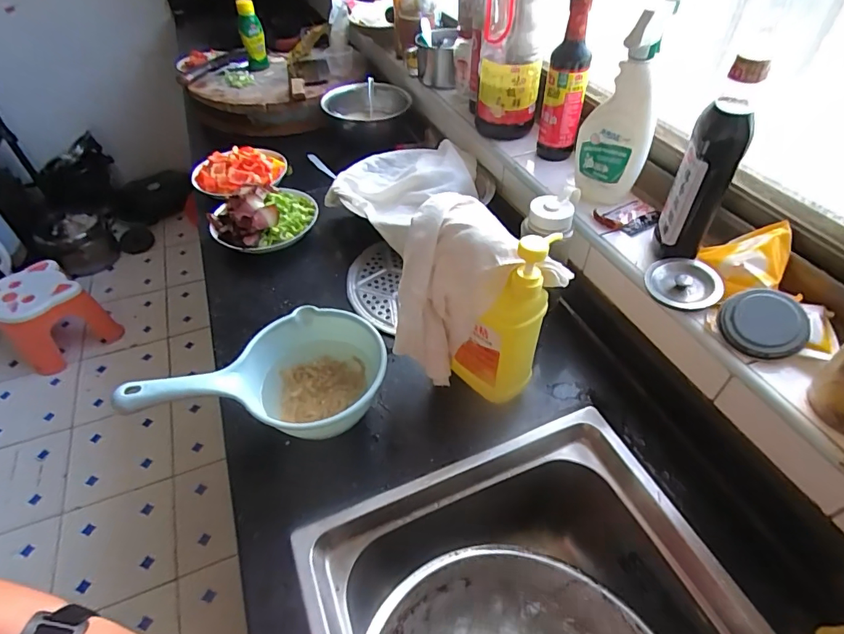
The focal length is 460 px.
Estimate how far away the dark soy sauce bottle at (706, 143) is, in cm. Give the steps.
Edges: (753, 54), (674, 258)
Actual size: about 25.4 cm
Size in the image = sqrt((753 - 674)^2 + (258 - 54)^2) = 219 px
Distance from the camera = focal length * actual size / size in the image = 460 * 25.4 / 219 = 53.4 cm
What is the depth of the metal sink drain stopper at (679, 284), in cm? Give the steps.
Edges: (644, 281), (724, 286)
Actual size: about 9.9 cm
Size in the image = sqrt((724 - 644)^2 + (286 - 281)^2) = 80 px
Distance from the camera = focal length * actual size / size in the image = 460 * 9.9 / 80 = 56.9 cm
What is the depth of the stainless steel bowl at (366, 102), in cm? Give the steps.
Edges: (320, 99), (412, 99)
Actual size: about 22.2 cm
Size in the image = 412 - 320 = 92 px
Distance from the camera = focal length * actual size / size in the image = 460 * 22.2 / 92 = 111.0 cm
